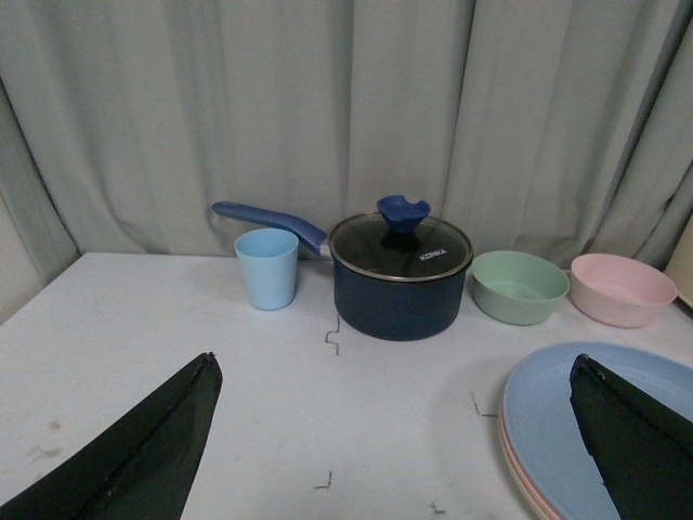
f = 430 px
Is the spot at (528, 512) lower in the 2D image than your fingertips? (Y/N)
Y
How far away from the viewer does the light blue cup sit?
20.9 inches
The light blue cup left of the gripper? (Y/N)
Y
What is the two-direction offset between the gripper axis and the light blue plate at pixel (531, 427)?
right: 6.3 inches / down: 9.9 inches
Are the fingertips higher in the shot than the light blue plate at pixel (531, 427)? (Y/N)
Y
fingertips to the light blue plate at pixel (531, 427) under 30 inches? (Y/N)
Y
